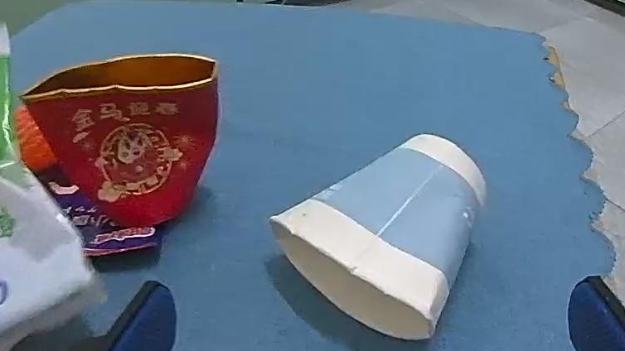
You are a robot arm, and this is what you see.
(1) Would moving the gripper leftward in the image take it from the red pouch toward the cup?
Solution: No.
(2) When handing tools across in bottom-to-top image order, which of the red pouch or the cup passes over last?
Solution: The red pouch.
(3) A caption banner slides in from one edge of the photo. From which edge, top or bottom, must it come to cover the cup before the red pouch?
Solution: Bottom.
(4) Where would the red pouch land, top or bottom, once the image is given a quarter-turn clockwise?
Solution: Top.
